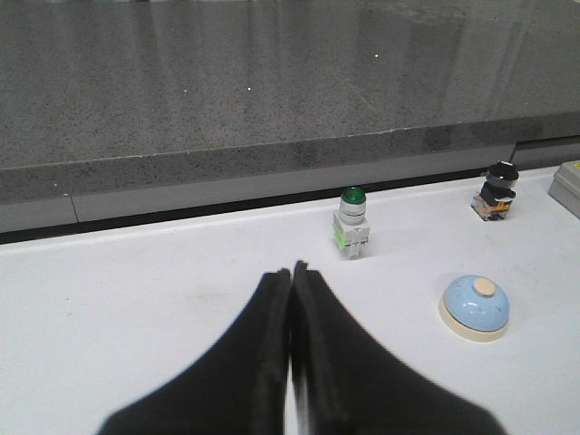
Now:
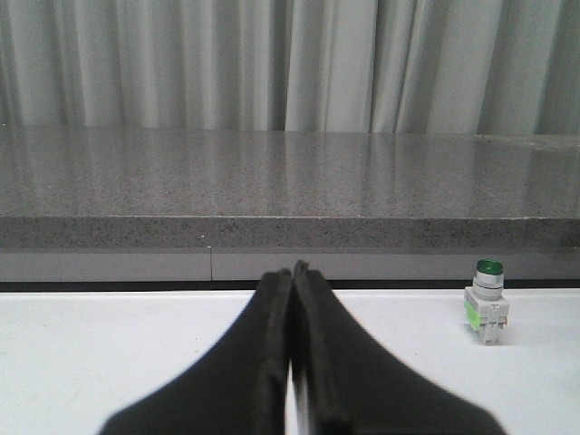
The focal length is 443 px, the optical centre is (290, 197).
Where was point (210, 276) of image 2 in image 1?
[75, 219]
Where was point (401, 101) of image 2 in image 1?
out of view
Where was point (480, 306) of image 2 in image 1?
[345, 231]
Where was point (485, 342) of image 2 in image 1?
[350, 257]
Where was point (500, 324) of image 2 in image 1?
[363, 243]
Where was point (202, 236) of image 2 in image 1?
[55, 185]
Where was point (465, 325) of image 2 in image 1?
[332, 240]
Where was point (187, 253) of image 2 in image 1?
[41, 202]
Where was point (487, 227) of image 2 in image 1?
[356, 143]
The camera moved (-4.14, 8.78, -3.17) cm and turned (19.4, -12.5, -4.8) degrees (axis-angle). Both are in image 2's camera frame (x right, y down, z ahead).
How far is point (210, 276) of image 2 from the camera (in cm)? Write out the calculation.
Match in image 1: (75, 219)
Lens distortion: small
With the camera's turn undone = (75, 219) rotated by (-19.4, 12.5, 4.8) degrees = (168, 356)
Parallax in y = 356 - 276 = 80 px
Pixels from centre = 356 - 197 = 159 px
Depth = (focal length * move down - pixels from centre * move ahead) / parallax = (443 * 8.78 - 159 * (-3.17)) / 80 = (3889.54 - (-504.03)) / 80 = 4393.57 / 80 = 54.9 cm
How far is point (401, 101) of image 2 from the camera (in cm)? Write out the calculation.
Match in image 1: out of view, so can't triangulate
Depth ≈ 112.5 cm
